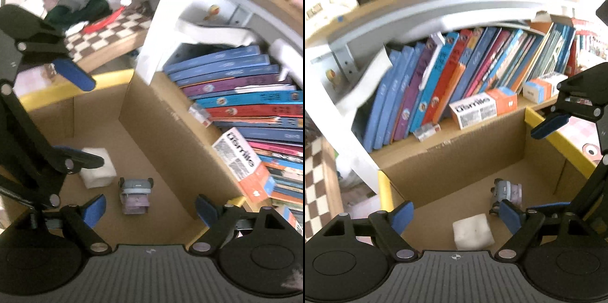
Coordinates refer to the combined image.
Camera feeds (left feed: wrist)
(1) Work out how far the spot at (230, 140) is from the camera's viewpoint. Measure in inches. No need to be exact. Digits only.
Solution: 11
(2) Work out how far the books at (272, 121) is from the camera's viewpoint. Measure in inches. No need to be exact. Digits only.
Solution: 10
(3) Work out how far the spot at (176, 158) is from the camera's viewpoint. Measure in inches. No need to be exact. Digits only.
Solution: 10
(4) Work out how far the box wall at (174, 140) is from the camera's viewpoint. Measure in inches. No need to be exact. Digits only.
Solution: 9
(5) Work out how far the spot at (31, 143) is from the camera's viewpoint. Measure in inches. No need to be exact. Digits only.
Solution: 3
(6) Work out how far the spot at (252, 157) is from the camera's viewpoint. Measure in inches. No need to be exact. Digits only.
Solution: 11
